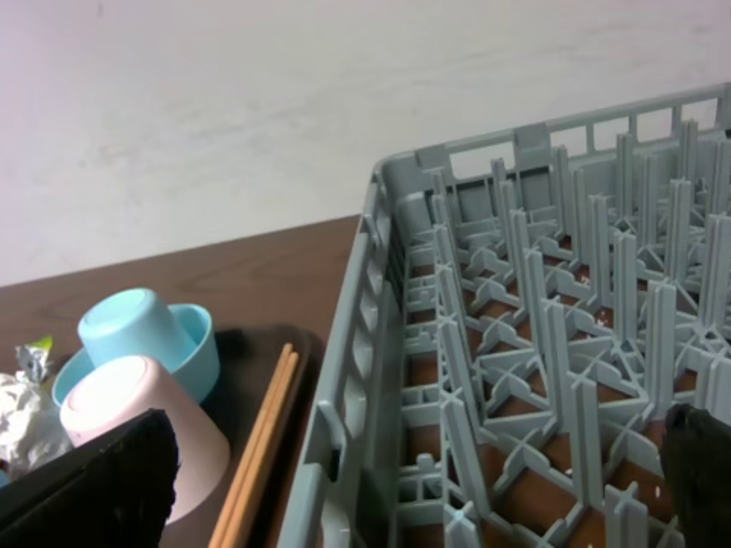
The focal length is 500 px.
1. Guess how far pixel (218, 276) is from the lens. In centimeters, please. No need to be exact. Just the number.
59
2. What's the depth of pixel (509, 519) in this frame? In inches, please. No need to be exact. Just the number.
10
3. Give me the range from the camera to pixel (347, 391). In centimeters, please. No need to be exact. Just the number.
24
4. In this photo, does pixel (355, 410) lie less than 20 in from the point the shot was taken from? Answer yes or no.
yes
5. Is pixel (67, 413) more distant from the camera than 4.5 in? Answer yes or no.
yes
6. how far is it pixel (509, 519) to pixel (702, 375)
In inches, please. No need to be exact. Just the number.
5
